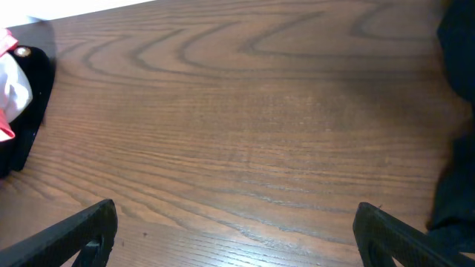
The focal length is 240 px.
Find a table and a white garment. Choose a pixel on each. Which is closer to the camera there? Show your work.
Table: at (245, 111), depth ~ 30.8 cm
White garment: at (11, 84), depth ~ 39.9 cm
Compare the depths: 30.8 < 39.9
Answer: table
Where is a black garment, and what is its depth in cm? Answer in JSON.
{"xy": [36, 96], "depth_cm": 43.5}
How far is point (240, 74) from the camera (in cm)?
32.1
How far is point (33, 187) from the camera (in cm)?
41.2
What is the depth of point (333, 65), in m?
0.282
